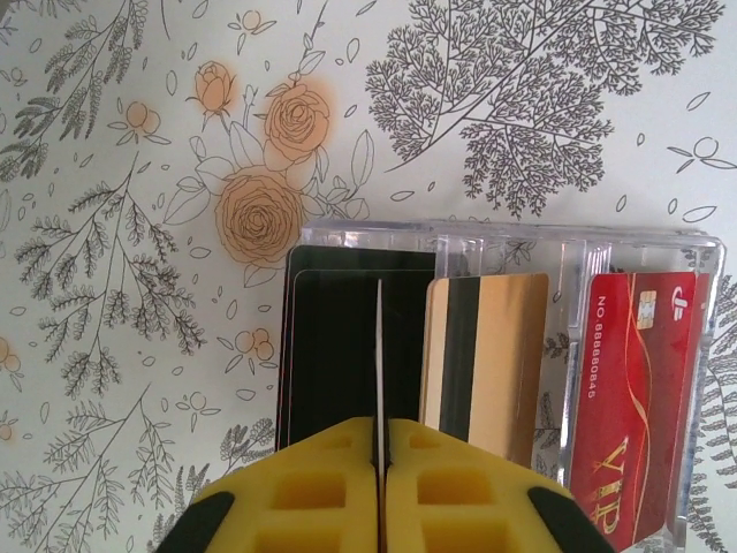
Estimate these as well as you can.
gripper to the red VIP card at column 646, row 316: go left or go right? Right.
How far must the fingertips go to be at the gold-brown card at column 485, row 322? 42 millimeters.
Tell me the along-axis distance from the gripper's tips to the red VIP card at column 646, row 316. 39 millimeters.
